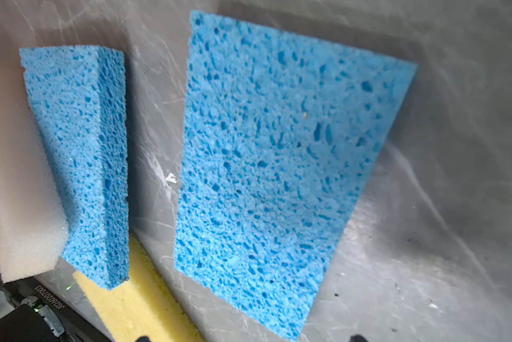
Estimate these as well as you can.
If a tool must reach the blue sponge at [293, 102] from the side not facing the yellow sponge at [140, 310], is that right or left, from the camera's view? right
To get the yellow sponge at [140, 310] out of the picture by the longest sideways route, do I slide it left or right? right
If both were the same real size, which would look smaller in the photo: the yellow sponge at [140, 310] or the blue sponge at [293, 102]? the yellow sponge
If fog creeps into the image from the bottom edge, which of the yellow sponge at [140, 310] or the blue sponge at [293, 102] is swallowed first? the yellow sponge
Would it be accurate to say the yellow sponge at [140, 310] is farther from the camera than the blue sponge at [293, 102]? yes
